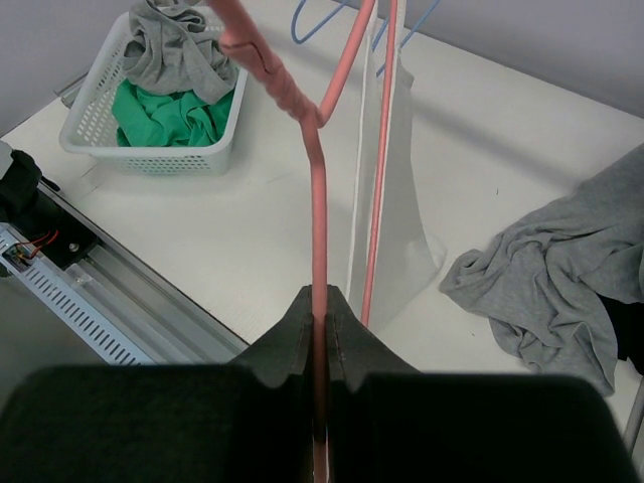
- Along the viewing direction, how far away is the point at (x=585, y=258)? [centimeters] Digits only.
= 52.2
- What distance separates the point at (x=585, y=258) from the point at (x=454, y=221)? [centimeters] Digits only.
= 17.9
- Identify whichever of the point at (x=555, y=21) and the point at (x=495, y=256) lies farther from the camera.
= point at (x=555, y=21)
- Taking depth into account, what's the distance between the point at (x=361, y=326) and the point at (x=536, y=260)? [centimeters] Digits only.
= 52.1
